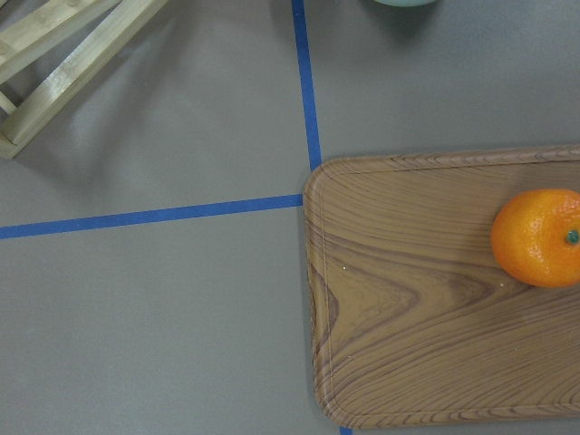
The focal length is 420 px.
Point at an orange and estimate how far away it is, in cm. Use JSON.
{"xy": [538, 237], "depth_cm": 28.6}
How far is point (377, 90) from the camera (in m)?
0.353
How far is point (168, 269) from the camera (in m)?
0.349
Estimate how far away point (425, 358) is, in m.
0.335
